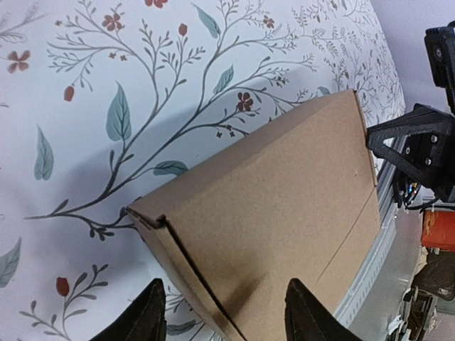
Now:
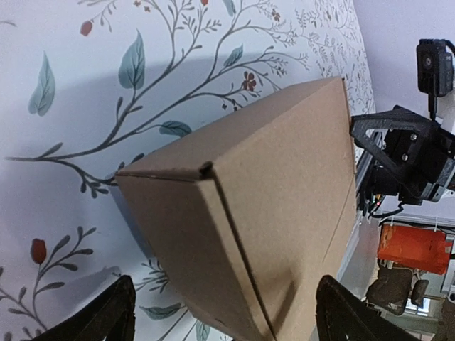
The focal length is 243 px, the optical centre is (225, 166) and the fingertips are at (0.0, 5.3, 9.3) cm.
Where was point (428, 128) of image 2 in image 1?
[449, 127]
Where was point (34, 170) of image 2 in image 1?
[49, 225]
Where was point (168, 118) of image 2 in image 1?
[160, 160]
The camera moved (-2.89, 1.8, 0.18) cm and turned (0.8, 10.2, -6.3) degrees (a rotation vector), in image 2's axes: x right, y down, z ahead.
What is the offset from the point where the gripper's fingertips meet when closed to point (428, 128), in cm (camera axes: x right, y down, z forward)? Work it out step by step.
Match in image 1: (449, 127)
Lens distortion: noticeable, but triangulation still works here
Without the rotation = (449, 127) rotated by (-0.8, -10.2, 6.3) degrees = (382, 155)
Shift in x = 382 − 428 = -46 px
Pixels from centre = 382 − 225 = 157 px
Depth = (focal length × move right − pixels from centre × move ahead) ÷ shift = (243 × (-2.89) − 157 × 0.18) ÷ (-46) = (-702.27 − 28.26) ÷ (-46) = -730.53 ÷ (-46) = 15.9 cm
Right of the camera ≈ 17.8 cm
Down from the camera ≈ -3.3 cm
From the fingertips = (right, down, depth) − fingertips = (17.8, -3.3, 15.9) − (0.0, 5.3, 9.3) = (17.8, -8.6, 6.6) cm
Between the fingers? no
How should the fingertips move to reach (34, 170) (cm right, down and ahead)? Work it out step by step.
Match in image 1: (49, 225)
Lens distortion: too large to triangulate
Depth ≈ 7.7 cm
Right of the camera ≈ -7.7 cm
Down from the camera ≈ 0.2 cm
From the fingertips = (right, down, depth) − fingertips = (-7.7, 0.2, 7.7) − (0.0, 5.3, 9.3) = (-7.7, -5.1, -1.6) cm
Between the fingers? no
